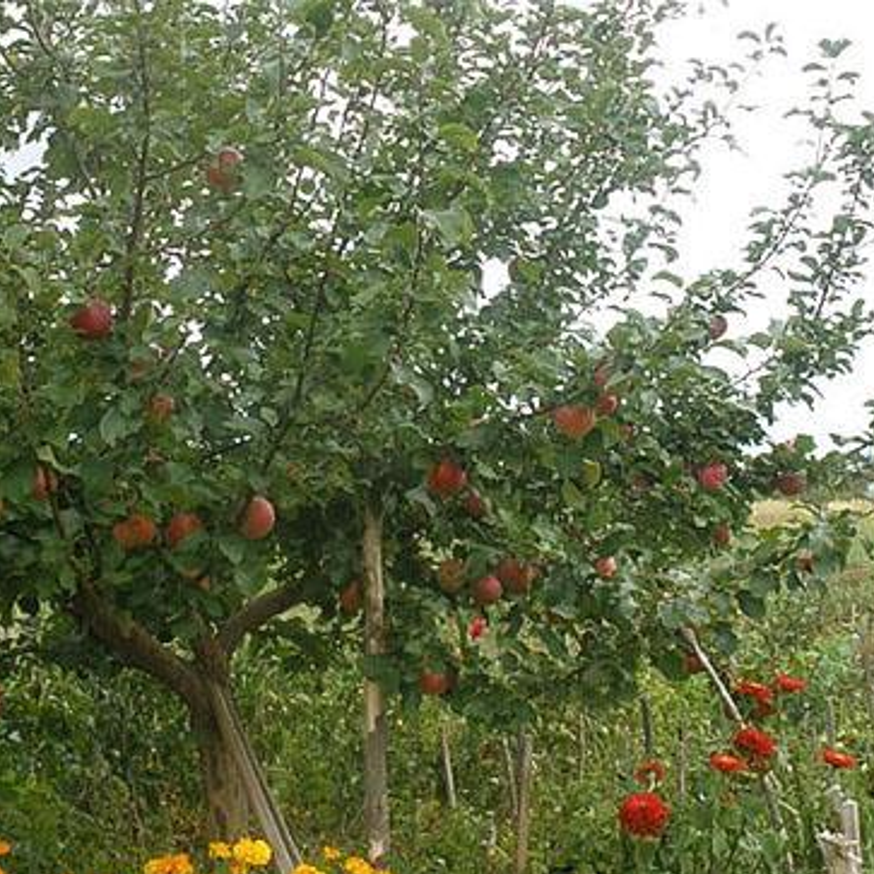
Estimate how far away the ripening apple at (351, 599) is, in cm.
372.5
